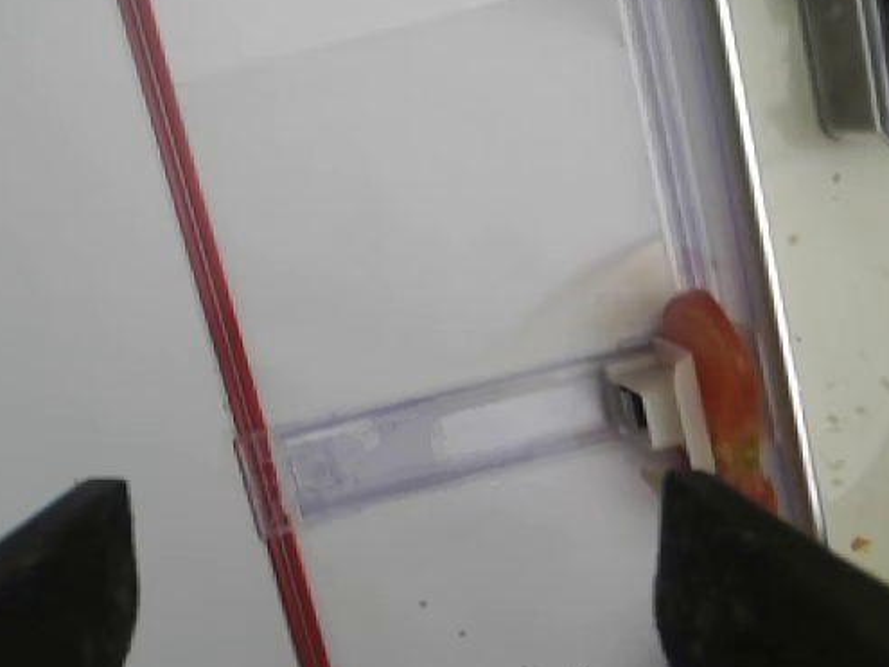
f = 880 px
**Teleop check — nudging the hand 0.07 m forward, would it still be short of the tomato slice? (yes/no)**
yes

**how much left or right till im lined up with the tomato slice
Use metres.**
right 0.091 m

